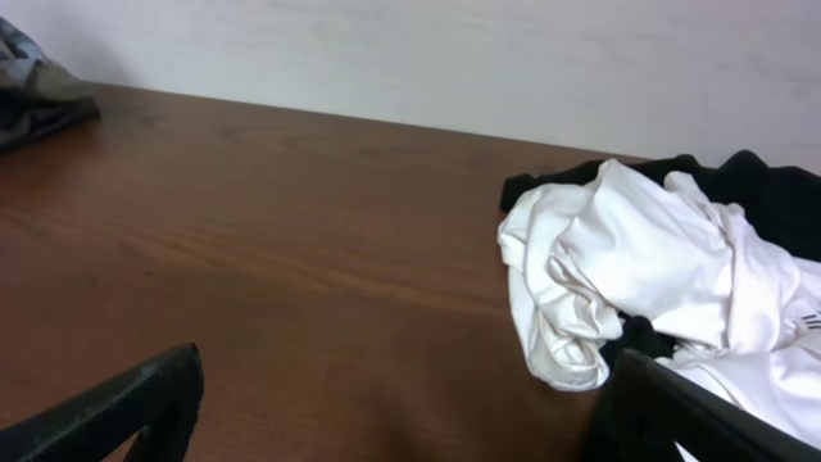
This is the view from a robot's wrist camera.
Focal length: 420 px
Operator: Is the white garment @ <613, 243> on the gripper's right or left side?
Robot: Right
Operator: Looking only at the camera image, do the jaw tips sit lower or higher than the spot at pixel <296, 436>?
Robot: Higher
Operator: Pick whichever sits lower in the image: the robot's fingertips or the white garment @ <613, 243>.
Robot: The robot's fingertips
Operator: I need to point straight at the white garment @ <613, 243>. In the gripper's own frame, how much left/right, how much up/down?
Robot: Right: 0.138 meters, down: 0.053 meters
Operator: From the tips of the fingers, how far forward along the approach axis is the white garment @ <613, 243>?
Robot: 0.178 meters
